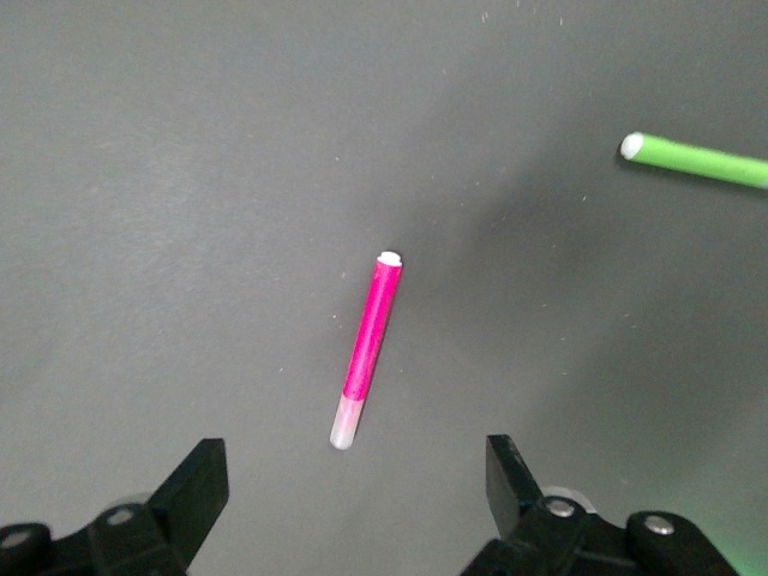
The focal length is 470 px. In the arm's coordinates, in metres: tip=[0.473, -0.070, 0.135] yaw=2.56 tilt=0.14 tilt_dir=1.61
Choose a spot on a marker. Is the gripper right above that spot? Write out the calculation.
Marker: at (369, 341)
Where the gripper would land: (353, 350)
Offset right in the picture: about 0.009 m
Offset up in the picture: about 0.007 m
Picture right, in the arm's axes = (cos(yaw), sin(yaw)) = (cos(2.56), sin(2.56)) = (-0.836, 0.549)
Picture up, in the arm's axes = (-sin(yaw), cos(yaw)) = (-0.549, -0.836)
Move = offset right * picture right + offset up * picture up = 0.009 * (-0.836, 0.549) + 0.007 * (-0.549, -0.836) = (-0.011, -0.001) m
Goal = tip + move = (0.473, -0.070) + (-0.011, -0.001) = (0.462, -0.071) m
Distance to move = sqrt((-0.011)^2 + (-0.001)^2) = 0.011 m
Lined up (within 0.02 m)? 0.011 < 0.02, so yes
